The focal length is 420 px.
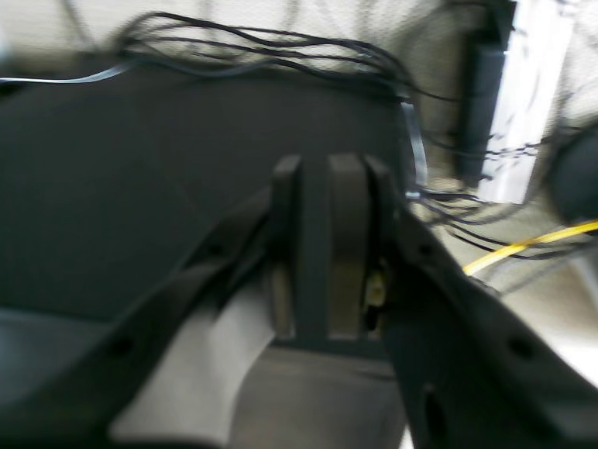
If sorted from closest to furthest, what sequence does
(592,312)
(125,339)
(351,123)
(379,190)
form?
1. (125,339)
2. (379,190)
3. (351,123)
4. (592,312)

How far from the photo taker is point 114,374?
59mm

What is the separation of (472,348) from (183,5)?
0.704 meters

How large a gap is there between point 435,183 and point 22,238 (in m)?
0.600

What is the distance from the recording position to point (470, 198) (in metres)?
0.718

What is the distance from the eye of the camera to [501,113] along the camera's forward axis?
610 mm

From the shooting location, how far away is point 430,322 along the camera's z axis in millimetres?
76

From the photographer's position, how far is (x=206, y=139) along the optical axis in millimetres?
465

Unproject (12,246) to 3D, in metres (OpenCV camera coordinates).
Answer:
(-0.201, 0.015, 0.309)

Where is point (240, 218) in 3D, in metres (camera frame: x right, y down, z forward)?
(-0.013, -0.002, 0.097)

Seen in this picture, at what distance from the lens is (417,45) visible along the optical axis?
0.601 metres

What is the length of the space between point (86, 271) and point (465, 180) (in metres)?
0.590

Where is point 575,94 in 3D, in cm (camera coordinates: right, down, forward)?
(41.2, -19.3, 59.2)

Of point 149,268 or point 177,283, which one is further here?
point 149,268

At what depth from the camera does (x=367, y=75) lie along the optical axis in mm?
635

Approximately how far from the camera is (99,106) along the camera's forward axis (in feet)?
1.727

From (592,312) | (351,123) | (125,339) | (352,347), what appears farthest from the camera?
(592,312)

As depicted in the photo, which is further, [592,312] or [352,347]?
[592,312]

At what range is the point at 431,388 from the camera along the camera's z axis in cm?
7.8

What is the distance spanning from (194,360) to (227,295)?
0.013 meters

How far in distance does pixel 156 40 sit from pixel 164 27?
2.8cm

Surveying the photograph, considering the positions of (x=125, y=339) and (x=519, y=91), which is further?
(x=519, y=91)

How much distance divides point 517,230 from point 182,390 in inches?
31.50
